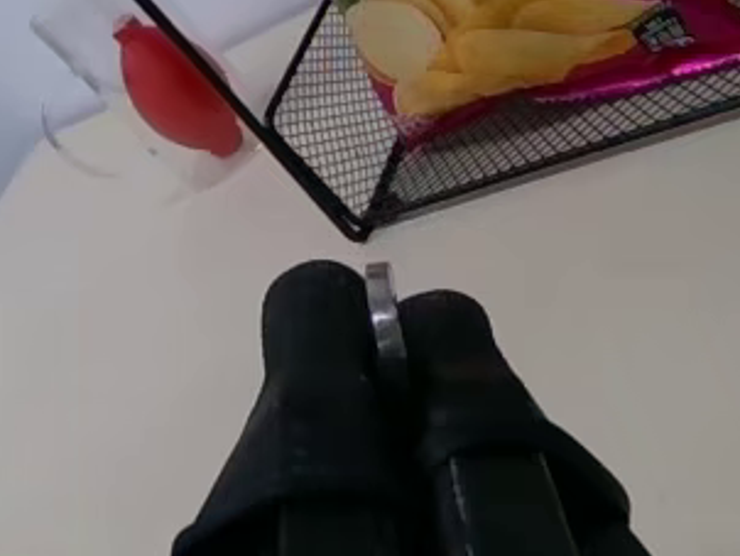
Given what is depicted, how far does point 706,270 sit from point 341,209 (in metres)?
0.15

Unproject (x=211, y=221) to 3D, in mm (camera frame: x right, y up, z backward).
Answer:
(-82, 29, -492)

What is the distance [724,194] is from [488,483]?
0.783ft

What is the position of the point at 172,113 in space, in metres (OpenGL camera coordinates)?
(-0.103, 0.086, -0.496)

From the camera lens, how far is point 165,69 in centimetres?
48.7

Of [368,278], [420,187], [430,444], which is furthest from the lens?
[420,187]

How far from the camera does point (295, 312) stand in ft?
0.30

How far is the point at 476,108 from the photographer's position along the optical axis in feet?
1.18

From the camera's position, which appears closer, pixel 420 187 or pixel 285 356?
pixel 285 356

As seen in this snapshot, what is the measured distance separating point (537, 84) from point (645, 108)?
3.8cm

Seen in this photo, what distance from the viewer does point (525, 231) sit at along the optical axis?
1.084 feet

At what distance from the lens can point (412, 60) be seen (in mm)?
336

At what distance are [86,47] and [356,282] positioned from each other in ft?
1.40

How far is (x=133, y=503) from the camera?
36.1cm

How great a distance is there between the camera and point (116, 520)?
14.17 inches

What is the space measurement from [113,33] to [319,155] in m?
0.16

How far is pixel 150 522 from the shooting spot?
345mm

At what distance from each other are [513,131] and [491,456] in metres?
0.30

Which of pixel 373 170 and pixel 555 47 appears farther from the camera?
pixel 373 170

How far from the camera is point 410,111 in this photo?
0.36 meters

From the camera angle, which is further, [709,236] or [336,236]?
[336,236]

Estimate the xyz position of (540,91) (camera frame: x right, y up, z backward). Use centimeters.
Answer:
(5.9, 6.6, -34.7)

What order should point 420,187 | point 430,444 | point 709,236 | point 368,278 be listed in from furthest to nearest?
point 420,187, point 709,236, point 368,278, point 430,444
